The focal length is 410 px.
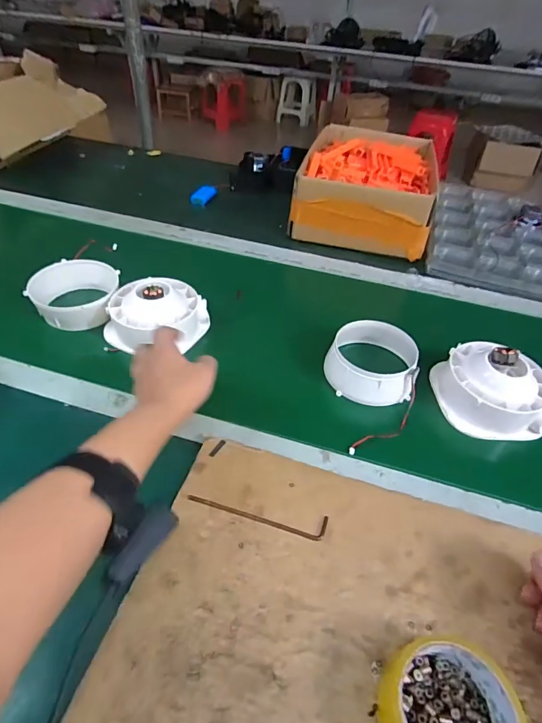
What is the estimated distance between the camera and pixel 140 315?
1.919ft

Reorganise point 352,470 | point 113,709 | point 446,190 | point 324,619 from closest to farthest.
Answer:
1. point 113,709
2. point 324,619
3. point 352,470
4. point 446,190

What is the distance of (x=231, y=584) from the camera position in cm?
37.1

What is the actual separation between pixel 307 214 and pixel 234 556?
2.076ft

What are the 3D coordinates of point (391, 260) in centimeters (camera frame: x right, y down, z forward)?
(24.1, -20.3, 82.4)

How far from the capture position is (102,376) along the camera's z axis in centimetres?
65.3

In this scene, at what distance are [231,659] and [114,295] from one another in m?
0.490

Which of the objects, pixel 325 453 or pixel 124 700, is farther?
pixel 325 453

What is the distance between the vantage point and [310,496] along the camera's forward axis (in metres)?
0.431

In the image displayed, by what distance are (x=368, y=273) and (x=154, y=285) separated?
1.340 feet

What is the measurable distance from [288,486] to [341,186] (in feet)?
1.866

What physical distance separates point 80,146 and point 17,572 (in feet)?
4.147

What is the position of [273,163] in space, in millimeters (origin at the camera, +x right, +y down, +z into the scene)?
(5, -520, 1076)

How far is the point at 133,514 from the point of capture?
0.330 meters

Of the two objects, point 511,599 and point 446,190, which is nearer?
point 511,599

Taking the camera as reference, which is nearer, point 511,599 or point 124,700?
point 124,700

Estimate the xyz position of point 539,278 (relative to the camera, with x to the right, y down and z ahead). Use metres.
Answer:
(0.509, -0.156, 0.777)

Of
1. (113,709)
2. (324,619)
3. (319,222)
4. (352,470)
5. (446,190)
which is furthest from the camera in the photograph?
(446,190)

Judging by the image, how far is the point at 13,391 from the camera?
523 millimetres

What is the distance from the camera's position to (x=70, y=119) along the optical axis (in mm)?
1095

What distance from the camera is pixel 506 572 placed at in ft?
1.282

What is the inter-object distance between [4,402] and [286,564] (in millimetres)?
396

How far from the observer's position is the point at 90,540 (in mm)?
289
